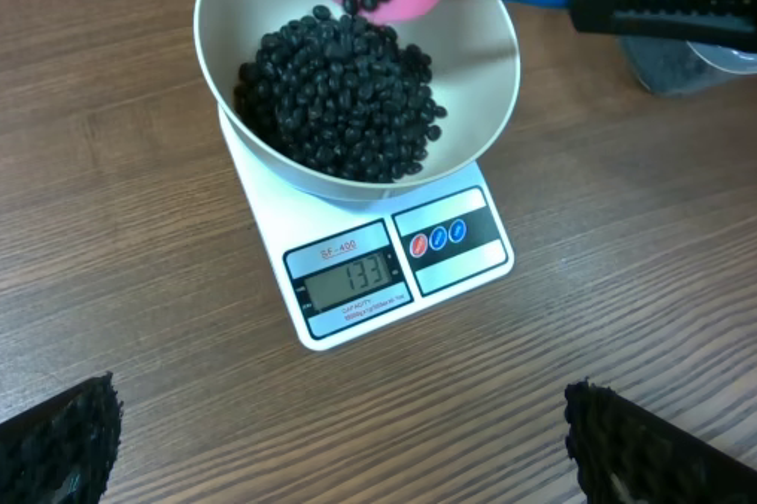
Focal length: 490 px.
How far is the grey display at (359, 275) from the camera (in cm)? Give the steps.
Physical size ≈ 4.9 cm
Opposite edges: (311, 295), (385, 265)
Size in the image = sqrt((385 - 311)^2 + (295 - 265)^2) = 80 px
Depth = focal length * physical size / size in the image = 490 * 4.9 / 80 = 30.0 cm
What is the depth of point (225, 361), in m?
0.285
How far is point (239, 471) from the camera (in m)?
0.271
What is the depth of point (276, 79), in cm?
28.0
